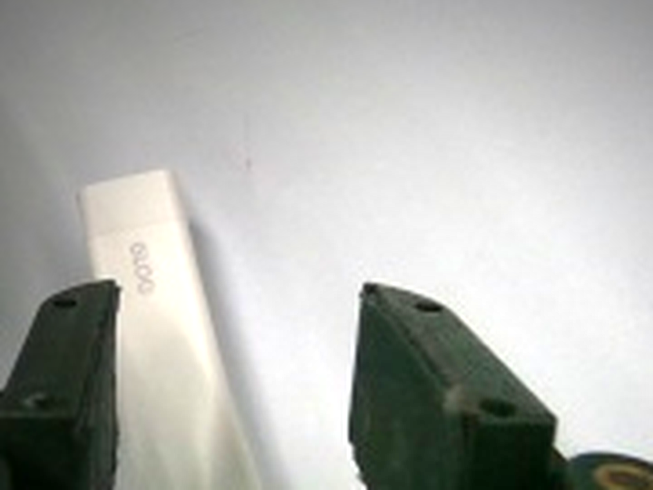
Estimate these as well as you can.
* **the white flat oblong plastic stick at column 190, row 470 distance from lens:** 122mm
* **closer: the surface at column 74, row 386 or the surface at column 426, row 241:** the surface at column 74, row 386
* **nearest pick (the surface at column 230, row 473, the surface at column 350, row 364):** the surface at column 230, row 473
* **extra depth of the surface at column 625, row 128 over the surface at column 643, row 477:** 117mm
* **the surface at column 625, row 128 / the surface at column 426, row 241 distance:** 54mm
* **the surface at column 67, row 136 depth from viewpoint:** 174mm
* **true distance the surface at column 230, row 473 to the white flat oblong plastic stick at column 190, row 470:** 7mm
